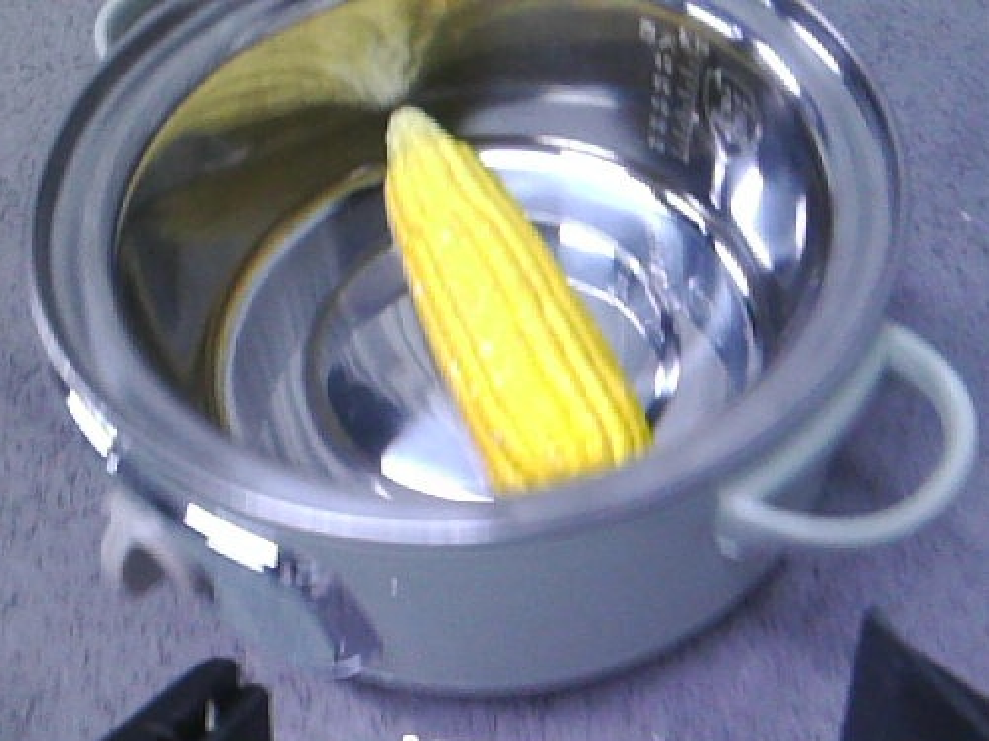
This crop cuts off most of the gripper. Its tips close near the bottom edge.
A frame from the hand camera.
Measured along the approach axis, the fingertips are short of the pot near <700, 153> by 25.8 cm.
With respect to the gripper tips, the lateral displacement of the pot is 5.3 cm to the right.
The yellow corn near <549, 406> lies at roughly 27.4 cm from the camera.
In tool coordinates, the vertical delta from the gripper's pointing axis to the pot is 4.9 cm up.
